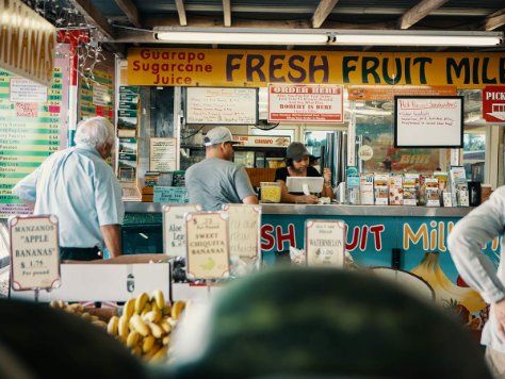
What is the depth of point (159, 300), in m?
2.742
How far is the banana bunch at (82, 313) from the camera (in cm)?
282.8
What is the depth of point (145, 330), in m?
2.551
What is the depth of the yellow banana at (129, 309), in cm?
271.3
